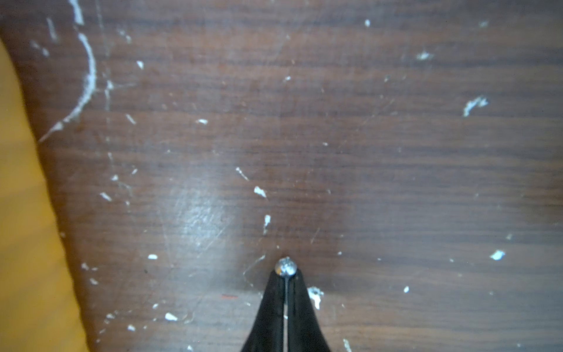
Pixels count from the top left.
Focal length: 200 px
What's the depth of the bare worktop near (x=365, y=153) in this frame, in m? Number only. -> 0.083
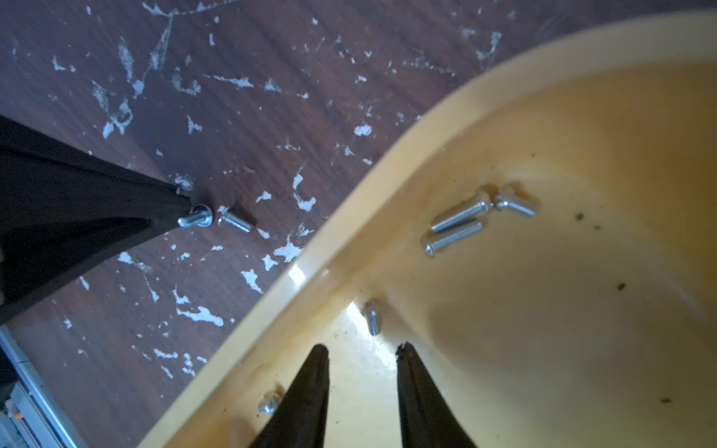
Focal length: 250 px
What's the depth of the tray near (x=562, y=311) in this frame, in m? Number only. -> 0.096
